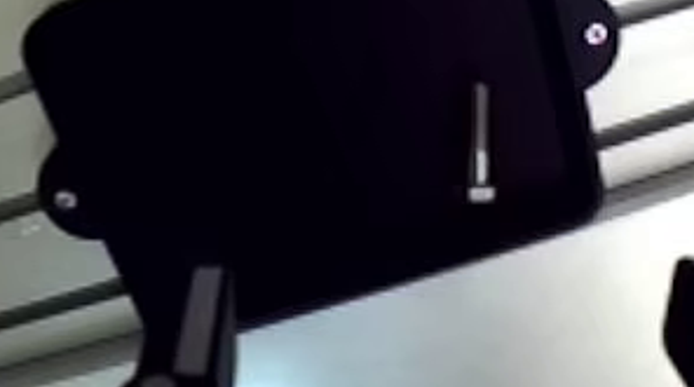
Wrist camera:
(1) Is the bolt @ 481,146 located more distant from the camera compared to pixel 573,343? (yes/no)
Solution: no
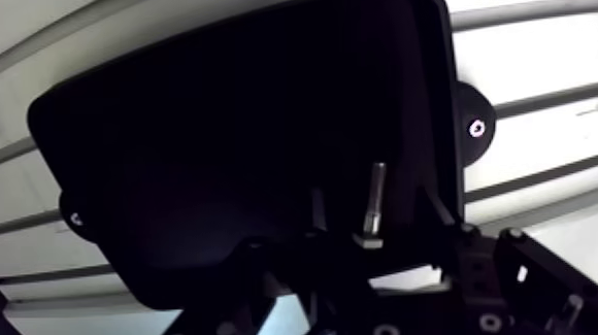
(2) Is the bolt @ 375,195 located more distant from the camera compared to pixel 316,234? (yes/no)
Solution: yes
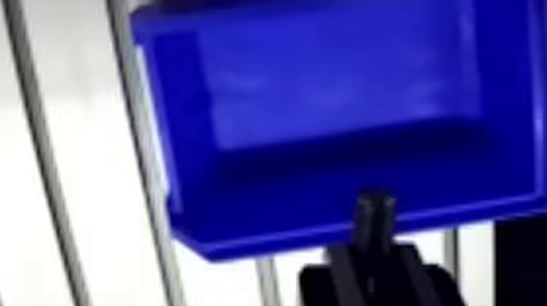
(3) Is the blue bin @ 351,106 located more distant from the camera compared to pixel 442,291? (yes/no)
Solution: yes
